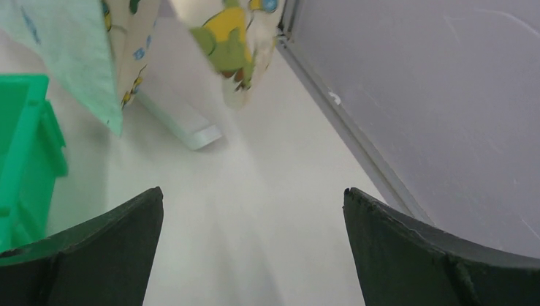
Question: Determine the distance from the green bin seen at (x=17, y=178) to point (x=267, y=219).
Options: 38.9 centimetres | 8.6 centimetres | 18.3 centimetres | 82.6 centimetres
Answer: 18.3 centimetres

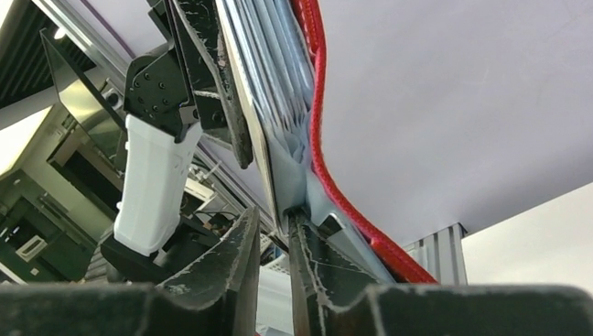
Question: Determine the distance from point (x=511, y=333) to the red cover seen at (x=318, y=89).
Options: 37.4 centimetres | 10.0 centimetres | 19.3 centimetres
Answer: 10.0 centimetres

